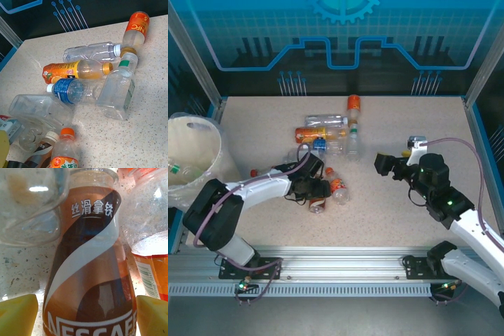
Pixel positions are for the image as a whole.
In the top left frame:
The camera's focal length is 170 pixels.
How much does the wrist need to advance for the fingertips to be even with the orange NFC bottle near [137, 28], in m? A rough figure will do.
The orange NFC bottle near [137, 28]: 0.40 metres.

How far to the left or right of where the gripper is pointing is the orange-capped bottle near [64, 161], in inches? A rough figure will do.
2 inches to the left to line up with the orange-capped bottle near [64, 161].

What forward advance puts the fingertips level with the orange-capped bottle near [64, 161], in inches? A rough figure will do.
Still 5 inches.

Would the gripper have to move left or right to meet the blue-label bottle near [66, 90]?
I'm going with left.

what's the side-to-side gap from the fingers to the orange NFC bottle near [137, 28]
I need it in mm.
119 millimetres to the right or so.

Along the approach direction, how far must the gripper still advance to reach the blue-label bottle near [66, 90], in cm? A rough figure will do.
About 28 centimetres.

